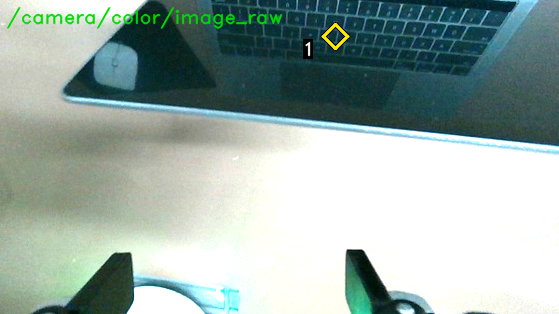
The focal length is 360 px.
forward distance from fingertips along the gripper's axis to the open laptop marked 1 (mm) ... 64
